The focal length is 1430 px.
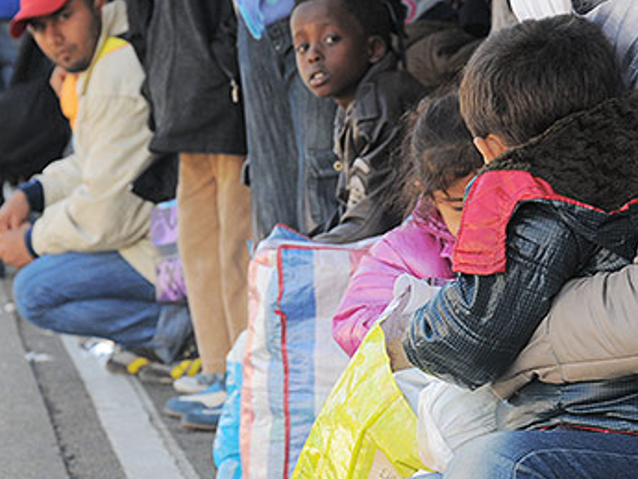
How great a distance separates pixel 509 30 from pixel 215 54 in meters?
2.46

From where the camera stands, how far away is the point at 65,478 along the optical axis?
14.3 feet

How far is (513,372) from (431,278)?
36.1 inches

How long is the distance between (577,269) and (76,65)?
3.80 metres

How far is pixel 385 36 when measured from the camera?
3971 mm

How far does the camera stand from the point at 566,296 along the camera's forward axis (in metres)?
2.14

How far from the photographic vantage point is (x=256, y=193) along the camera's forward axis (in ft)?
14.6

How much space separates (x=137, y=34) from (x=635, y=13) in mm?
3260

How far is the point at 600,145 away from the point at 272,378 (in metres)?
1.62

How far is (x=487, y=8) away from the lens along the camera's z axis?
16.3ft

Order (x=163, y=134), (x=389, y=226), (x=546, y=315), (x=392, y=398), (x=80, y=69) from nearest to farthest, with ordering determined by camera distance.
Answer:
1. (x=546, y=315)
2. (x=392, y=398)
3. (x=389, y=226)
4. (x=163, y=134)
5. (x=80, y=69)

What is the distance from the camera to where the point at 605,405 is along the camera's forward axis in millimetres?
2200

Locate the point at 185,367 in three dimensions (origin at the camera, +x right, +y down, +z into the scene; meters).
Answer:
(-0.51, 0.49, 5.46)

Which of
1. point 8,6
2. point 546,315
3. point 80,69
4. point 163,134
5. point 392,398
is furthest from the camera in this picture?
point 8,6

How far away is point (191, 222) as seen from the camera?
502 centimetres

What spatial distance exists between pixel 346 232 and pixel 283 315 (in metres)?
0.27

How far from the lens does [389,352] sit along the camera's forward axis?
258cm

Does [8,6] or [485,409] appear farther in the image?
[8,6]

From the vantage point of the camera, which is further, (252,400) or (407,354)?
(252,400)

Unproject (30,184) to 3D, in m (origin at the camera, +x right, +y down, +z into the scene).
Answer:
(-1.23, -0.24, 6.07)

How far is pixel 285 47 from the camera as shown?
415cm

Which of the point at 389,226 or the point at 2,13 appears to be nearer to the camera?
the point at 389,226

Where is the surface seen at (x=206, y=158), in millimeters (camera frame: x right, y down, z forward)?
(-396, -286, 5000)
